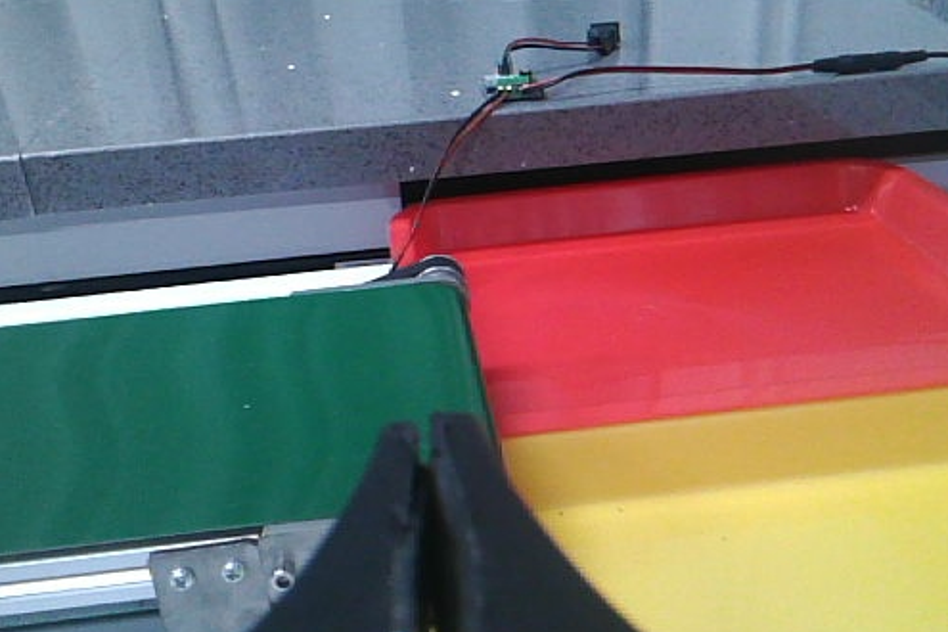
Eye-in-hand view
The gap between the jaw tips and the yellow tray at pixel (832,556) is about 28.8 cm.
